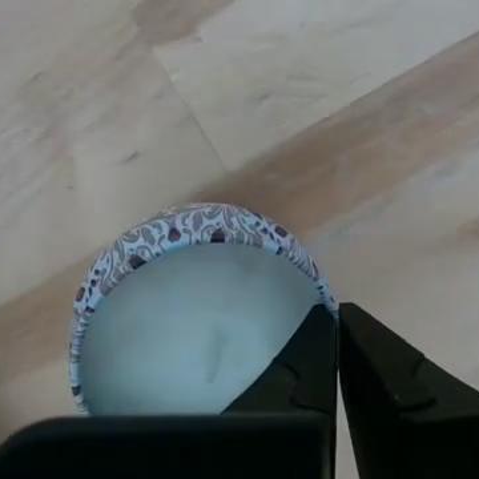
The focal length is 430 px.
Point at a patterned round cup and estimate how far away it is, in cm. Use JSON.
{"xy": [198, 293], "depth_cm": 9.5}
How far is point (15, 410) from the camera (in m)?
0.155
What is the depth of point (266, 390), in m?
0.064
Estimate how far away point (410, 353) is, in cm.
7.6
